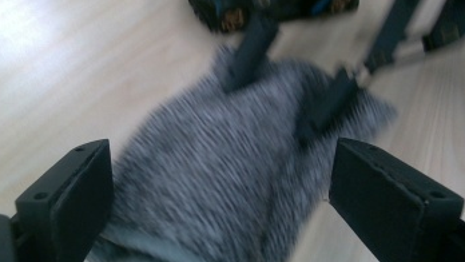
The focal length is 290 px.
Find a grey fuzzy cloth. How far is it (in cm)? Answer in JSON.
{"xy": [222, 185], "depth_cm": 9.7}
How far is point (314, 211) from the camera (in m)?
0.14
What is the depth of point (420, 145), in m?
0.17
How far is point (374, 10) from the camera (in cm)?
24.0
